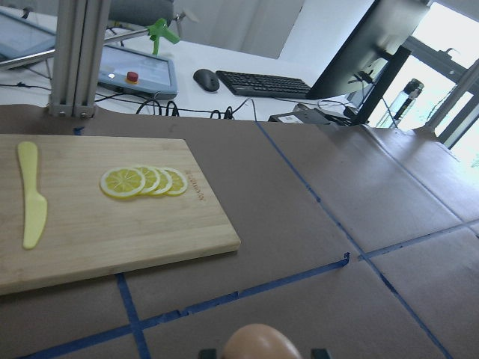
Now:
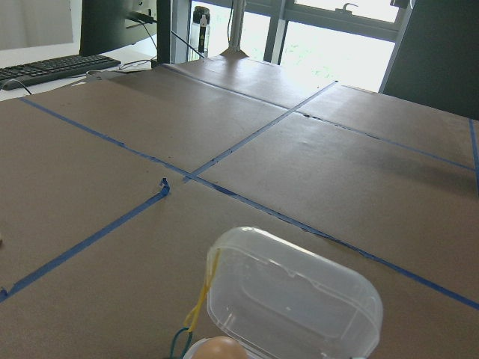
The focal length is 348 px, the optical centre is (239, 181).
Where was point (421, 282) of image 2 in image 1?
out of view
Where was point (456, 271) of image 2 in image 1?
out of view
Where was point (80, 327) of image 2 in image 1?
out of view
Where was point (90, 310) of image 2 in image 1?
out of view
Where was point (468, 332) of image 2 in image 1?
out of view
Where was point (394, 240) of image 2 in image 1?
out of view
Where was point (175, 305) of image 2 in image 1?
out of view
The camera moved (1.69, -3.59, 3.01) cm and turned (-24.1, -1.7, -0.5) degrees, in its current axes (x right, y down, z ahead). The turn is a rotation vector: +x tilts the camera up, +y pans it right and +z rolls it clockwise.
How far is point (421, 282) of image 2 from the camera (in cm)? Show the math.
In image 1: out of view, so can't triangulate
Estimated depth ≈ 44.8 cm
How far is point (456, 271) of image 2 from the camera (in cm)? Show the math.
In image 1: out of view, so can't triangulate
Estimated depth ≈ 47.9 cm
